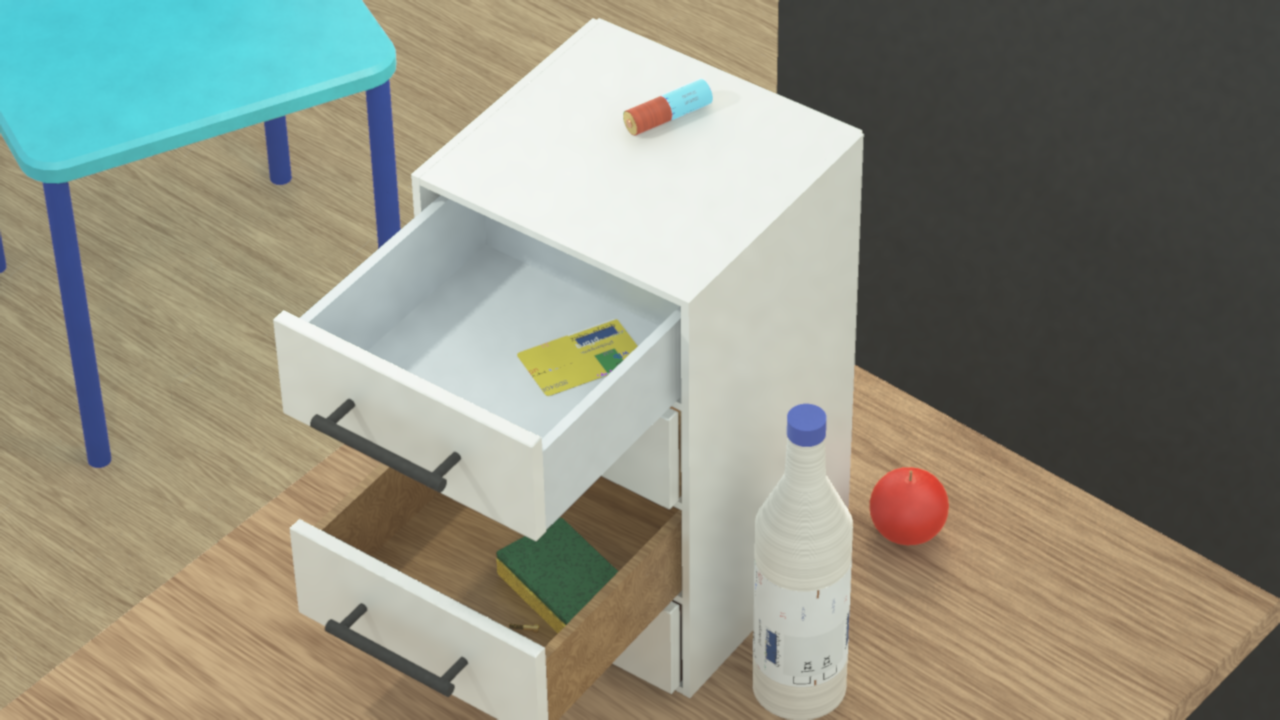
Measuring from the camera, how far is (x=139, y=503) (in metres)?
4.157

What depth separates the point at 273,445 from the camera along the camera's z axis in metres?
4.225

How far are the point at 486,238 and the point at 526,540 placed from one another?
241 mm

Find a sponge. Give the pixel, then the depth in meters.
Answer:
(555, 572), 2.826 meters

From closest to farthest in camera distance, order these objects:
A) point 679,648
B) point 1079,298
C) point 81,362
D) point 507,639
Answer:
point 507,639 < point 679,648 < point 1079,298 < point 81,362

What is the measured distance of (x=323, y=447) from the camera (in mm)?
4222

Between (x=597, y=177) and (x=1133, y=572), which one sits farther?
(x=1133, y=572)

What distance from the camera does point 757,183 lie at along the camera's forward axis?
2.722 m

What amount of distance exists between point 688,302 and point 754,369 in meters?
0.160

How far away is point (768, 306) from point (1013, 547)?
41.6 centimetres

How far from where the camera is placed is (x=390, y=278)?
8.951ft

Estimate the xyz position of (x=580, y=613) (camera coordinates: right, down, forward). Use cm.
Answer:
(-4.5, 19.2, 272.5)

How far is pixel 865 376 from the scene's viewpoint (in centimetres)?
319.3

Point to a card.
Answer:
(578, 357)

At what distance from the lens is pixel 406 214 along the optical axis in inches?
178.23

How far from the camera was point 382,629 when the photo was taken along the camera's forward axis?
9.106ft

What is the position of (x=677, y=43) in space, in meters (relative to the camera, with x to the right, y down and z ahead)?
(0.050, -0.419, 4.775)

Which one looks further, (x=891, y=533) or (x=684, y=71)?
(x=891, y=533)

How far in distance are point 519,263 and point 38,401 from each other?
1.601 m
